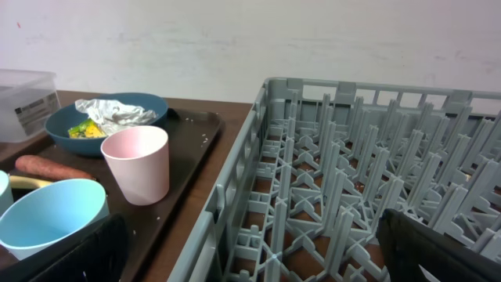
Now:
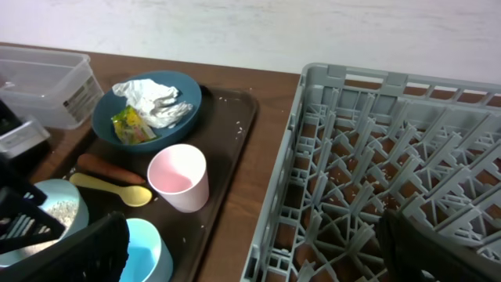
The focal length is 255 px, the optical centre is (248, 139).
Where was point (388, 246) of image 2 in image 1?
on the gripper
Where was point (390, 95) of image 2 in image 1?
[344, 103]
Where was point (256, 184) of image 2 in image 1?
hidden
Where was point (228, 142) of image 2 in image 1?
[192, 149]
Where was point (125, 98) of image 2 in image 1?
[87, 114]
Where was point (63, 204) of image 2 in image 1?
out of view
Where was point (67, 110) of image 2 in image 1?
[18, 118]
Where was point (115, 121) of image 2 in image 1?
[71, 132]
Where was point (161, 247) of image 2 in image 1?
[104, 206]
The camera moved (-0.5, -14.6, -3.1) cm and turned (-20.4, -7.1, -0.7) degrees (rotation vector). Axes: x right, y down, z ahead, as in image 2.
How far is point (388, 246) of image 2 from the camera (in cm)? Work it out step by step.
In image 1: it moves with the camera, so can't triangulate
Estimated depth ≈ 8.9 cm
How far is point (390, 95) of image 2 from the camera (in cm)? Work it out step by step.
In image 1: (344, 103)
Lens distortion: small
With the camera's turn undone = (344, 103) rotated by (20.4, 7.1, 0.7) degrees = (399, -3)
Shift in y = -3 − 95 = -98 px
Pixels from centre = -3 − 139 = -142 px
Depth = (focal length × move down − pixels from centre × move ahead) / shift = (255 × (-14.6) − (-142) × (-3.1)) / (-98) = (-3723 − 440.2) / (-98) = -4163.2 / (-98) = 42.5 cm
